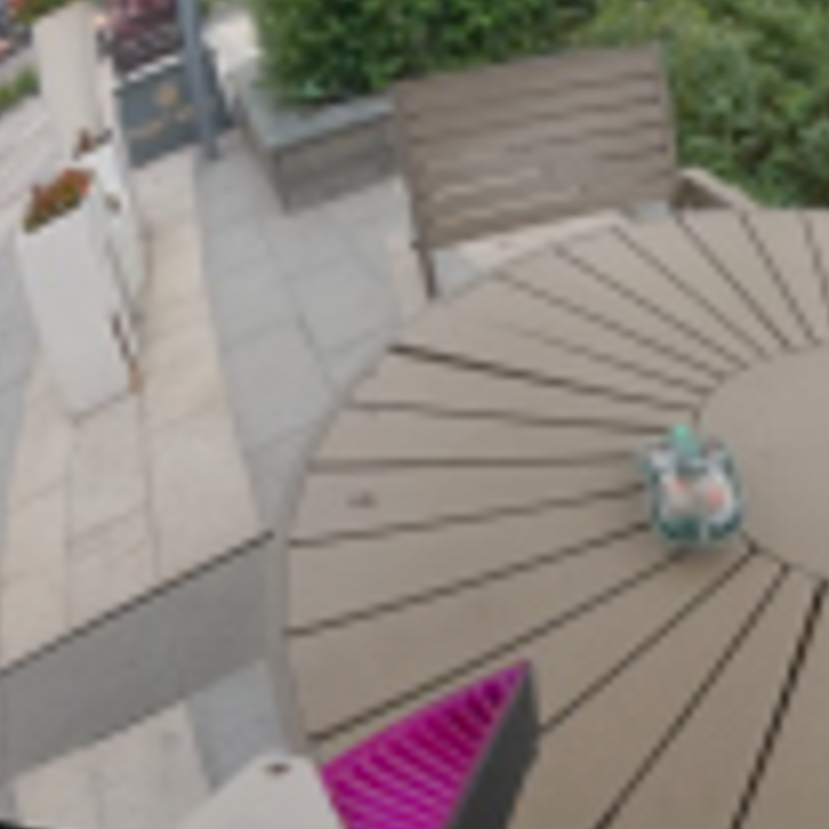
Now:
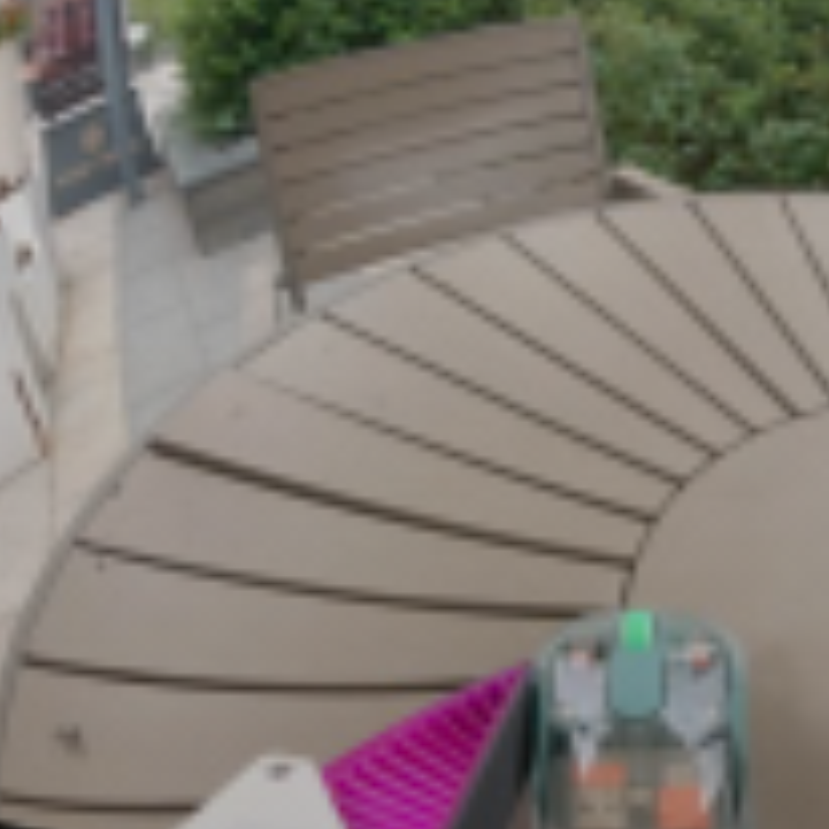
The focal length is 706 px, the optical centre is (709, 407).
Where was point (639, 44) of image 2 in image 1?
[705, 44]
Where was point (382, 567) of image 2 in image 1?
[564, 411]
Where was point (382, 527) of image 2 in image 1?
[562, 393]
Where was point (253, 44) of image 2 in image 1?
[340, 19]
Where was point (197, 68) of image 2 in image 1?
[282, 39]
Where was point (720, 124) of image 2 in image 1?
[776, 119]
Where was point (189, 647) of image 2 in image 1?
[447, 450]
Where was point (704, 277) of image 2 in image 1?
[746, 268]
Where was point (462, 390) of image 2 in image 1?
[600, 326]
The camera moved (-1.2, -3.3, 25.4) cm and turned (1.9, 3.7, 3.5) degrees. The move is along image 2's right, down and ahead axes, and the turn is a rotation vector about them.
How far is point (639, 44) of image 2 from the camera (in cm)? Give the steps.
Same point in image 1: (705, 44)
Lens distortion: too large to triangulate
Depth by eye ≈ 211.4 cm
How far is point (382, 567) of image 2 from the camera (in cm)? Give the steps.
Same point in image 1: (564, 411)
Lens distortion: too large to triangulate
Depth by eye ≈ 24.1 cm
